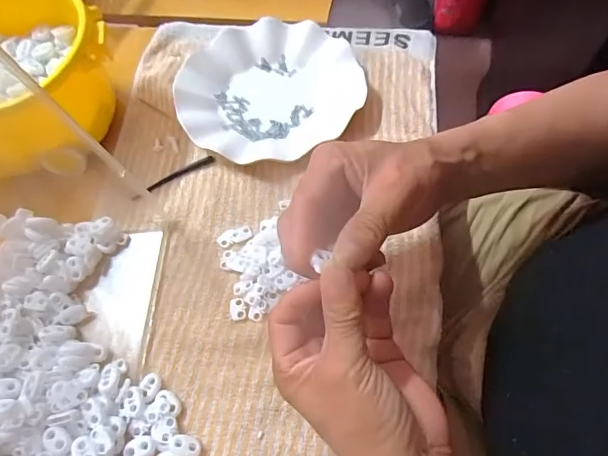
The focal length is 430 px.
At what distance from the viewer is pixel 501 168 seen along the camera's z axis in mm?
333

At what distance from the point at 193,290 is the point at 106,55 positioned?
224mm

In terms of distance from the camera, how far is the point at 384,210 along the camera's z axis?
253 mm

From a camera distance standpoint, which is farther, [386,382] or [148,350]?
[148,350]

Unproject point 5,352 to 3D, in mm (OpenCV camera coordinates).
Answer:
(-223, 93, 298)

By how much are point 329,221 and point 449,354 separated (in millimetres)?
226

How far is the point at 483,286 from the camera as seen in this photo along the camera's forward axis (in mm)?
419

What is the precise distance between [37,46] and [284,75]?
24.8 cm

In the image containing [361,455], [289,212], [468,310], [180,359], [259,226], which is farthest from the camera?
[468,310]

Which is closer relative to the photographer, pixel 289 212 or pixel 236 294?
pixel 289 212

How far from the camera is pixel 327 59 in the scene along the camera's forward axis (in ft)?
1.51

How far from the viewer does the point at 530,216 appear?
1.372ft

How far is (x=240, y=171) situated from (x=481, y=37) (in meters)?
1.12

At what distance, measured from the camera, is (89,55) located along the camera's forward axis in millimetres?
357

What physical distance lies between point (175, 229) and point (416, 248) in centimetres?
21.2

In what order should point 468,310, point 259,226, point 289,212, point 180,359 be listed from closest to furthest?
point 289,212 < point 180,359 < point 259,226 < point 468,310

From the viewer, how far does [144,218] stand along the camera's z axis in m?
0.38

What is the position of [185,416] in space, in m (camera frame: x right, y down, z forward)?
(-0.089, 0.142, 0.307)

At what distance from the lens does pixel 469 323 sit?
16.23 inches

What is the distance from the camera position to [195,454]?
28.7 cm

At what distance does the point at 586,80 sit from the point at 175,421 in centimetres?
40.7

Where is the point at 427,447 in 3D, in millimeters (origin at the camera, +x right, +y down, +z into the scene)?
(64, 116, 223)

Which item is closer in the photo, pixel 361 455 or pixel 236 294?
pixel 361 455
